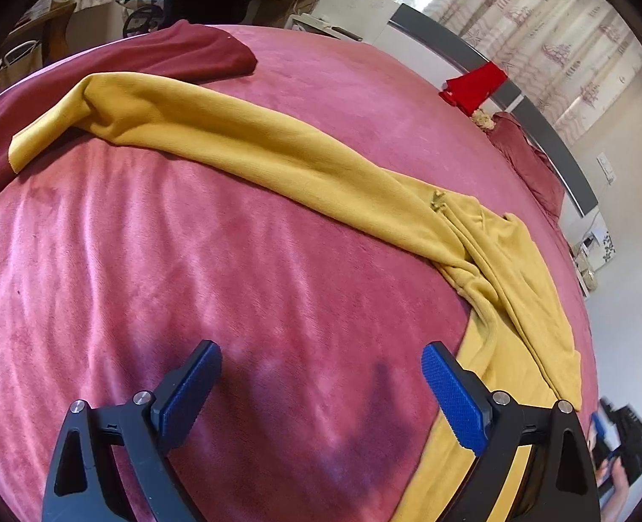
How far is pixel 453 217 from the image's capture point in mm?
209

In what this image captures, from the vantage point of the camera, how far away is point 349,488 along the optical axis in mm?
86

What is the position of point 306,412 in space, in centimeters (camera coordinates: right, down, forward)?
(-0.6, 6.5, 10.0)

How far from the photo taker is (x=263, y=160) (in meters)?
0.15

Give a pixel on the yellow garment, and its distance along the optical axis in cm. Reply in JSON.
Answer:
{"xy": [304, 159], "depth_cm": 15.6}

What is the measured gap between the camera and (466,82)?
1.07 meters

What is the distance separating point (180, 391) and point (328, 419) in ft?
0.22

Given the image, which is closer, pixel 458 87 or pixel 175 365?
pixel 175 365

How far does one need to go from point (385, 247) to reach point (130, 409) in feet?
0.53

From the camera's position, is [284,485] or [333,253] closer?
[284,485]

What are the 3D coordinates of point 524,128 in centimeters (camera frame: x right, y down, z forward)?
(128.0, -84.1, 111.6)

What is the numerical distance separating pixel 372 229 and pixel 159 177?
13.6cm

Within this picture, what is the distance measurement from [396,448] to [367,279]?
0.10m

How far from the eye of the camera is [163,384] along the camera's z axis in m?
0.07

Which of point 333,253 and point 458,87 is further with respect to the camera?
point 458,87

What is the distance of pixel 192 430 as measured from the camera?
7.6 centimetres

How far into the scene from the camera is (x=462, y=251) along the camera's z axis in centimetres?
19.3

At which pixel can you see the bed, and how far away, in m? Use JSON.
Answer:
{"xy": [193, 278], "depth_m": 0.108}

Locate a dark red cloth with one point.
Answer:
(185, 53)

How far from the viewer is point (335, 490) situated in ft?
0.27
